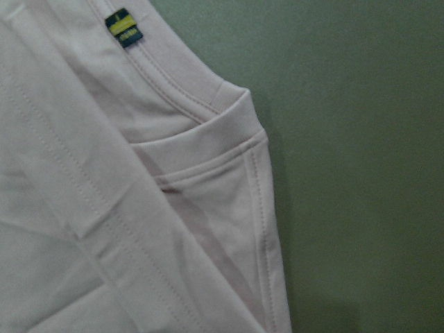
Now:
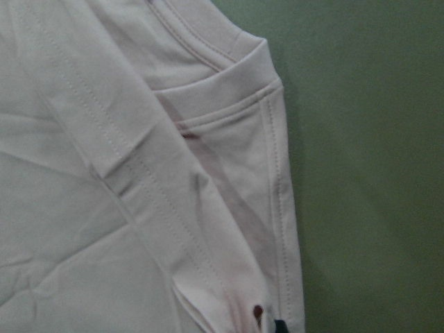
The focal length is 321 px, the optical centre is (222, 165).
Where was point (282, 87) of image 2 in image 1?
[266, 139]
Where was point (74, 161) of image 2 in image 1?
[48, 221]
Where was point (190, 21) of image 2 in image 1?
[169, 72]
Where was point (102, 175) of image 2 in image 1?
[79, 236]
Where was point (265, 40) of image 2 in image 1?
[248, 91]
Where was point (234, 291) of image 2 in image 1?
out of view
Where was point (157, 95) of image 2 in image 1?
[135, 149]
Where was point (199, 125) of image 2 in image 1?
[180, 179]
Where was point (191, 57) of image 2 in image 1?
[171, 108]
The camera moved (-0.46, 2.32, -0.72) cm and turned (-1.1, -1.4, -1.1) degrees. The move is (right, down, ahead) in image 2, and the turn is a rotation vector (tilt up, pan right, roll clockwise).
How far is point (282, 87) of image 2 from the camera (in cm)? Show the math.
Match in image 1: (266, 139)
Lens distortion: small
Without the rotation = (266, 139) rotated by (1.1, 1.4, 1.1) degrees = (275, 134)
Parallax in y = 134 - 87 = 47 px
Pixels from centre = 134 - 165 = -31 px
Depth = (focal length * move down - pixels from centre * move ahead) / parallax = (321 * 2.32 - (-31) * (-0.72)) / 47 = (744.72 - 22.32) / 47 = 722.4 / 47 = 15.4 cm
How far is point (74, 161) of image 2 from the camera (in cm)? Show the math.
Match in image 1: (48, 221)
Lens distortion: small
Without the rotation = (48, 221) rotated by (1.1, 1.4, 1.1) degrees = (58, 211)
Parallax in y = 211 - 161 = 50 px
Pixels from centre = 211 - 165 = 46 px
Depth = (focal length * move down - pixels from centre * move ahead) / parallax = (321 * 2.32 - 46 * (-0.72)) / 50 = (744.72 - (-33.12)) / 50 = 777.84 / 50 = 15.6 cm
